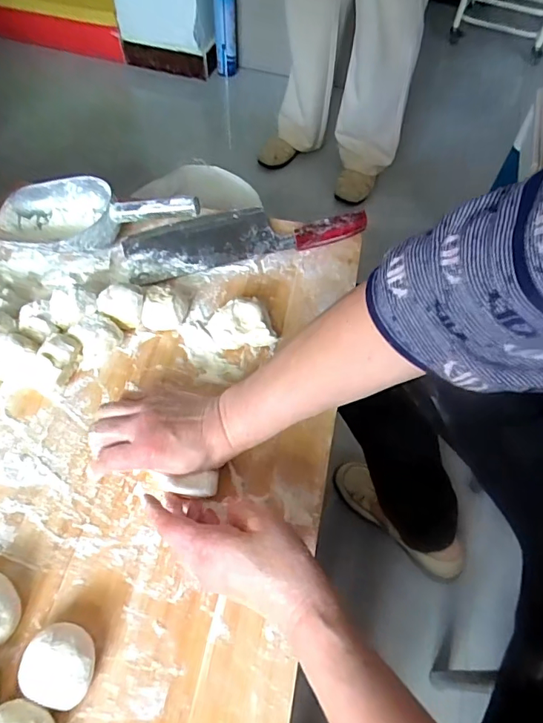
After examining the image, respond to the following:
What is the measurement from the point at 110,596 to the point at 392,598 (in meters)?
0.603

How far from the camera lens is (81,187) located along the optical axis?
62.3cm

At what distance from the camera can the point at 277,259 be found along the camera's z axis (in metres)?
0.609

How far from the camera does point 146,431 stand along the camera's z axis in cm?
42.3

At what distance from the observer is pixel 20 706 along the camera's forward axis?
0.358 metres

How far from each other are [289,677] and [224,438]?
18.8 cm

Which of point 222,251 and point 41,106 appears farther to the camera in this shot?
point 41,106

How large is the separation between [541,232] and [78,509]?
419 mm

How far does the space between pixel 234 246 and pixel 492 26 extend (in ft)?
6.141

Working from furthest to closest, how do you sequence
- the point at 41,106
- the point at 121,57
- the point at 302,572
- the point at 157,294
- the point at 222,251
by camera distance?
the point at 121,57 > the point at 41,106 > the point at 222,251 > the point at 157,294 > the point at 302,572

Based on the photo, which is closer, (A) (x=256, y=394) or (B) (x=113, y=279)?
(A) (x=256, y=394)

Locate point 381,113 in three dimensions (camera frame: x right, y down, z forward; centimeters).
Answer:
(29.0, -65.4, 128.0)

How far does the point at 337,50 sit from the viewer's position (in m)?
1.545

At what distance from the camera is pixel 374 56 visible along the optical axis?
116.4 cm

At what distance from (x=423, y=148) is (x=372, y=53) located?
51.5 cm

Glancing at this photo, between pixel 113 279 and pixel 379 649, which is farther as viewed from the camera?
pixel 379 649

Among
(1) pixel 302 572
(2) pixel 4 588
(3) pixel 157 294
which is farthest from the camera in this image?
(3) pixel 157 294

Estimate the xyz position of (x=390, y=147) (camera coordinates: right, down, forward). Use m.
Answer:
(0.332, -0.599, 1.358)

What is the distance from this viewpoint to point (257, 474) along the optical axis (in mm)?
465

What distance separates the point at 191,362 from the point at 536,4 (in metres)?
2.035

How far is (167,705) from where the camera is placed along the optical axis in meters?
0.374

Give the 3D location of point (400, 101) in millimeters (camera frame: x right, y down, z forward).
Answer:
(334, -671, 1254)

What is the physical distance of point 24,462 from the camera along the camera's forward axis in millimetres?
469
